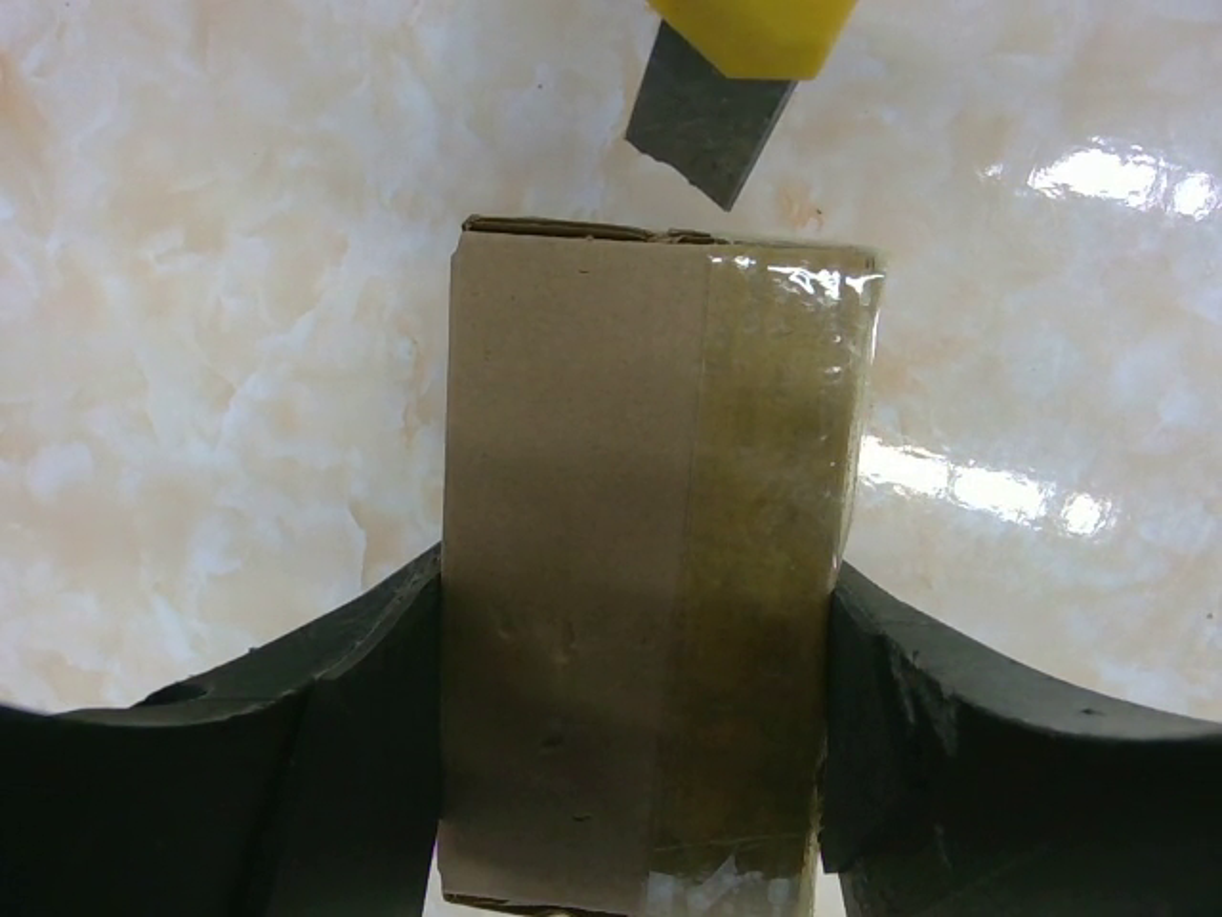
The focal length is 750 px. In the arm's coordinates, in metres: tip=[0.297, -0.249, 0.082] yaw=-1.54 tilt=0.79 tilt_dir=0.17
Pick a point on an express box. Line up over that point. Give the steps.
Express box: at (650, 574)
Where the gripper would land: (625, 555)
Offset right in the picture ~ 0.009 m
Offset up in the picture ~ 0.006 m, after correcting for the viewing angle (in raw pixels, the point is below the landing spot)
Picture right, in the arm's axes = (cos(yaw), sin(yaw)) = (cos(-1.54), sin(-1.54)) = (0.031, -1.000)
Picture up, in the arm's axes = (-sin(yaw), cos(yaw)) = (1.000, 0.031)
Move = offset right * picture right + offset up * picture up = 0.009 * (0.031, -1.000) + 0.006 * (1.000, 0.031) = (0.006, -0.009) m
Goal = tip + move = (0.297, -0.249) + (0.006, -0.009) = (0.303, -0.258) m
Distance to move = sqrt(0.006**2 + (-0.009)**2) = 0.011 m
Lined up to begin with (within 0.02 m)? 0.011 < 0.02, so yes
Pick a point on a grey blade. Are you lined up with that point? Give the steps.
Grey blade: at (707, 125)
Where the gripper would land: (625, 555)
Offset right in the picture ~ 0.019 m
Offset up in the picture ~ 0.064 m
Picture right, in the arm's axes = (cos(yaw), sin(yaw)) = (cos(-1.54), sin(-1.54)) = (0.031, -1.000)
Picture up, in the arm's axes = (-sin(yaw), cos(yaw)) = (1.000, 0.031)
Move = offset right * picture right + offset up * picture up = 0.019 * (0.031, -1.000) + 0.064 * (1.000, 0.031) = (0.065, -0.017) m
Goal = tip + move = (0.297, -0.249) + (0.065, -0.017) = (0.362, -0.266) m
Distance to move = sqrt(0.065**2 + (-0.017)**2) = 0.067 m
Lined up (within 0.02 m)? 0.067 >= 0.02, so no
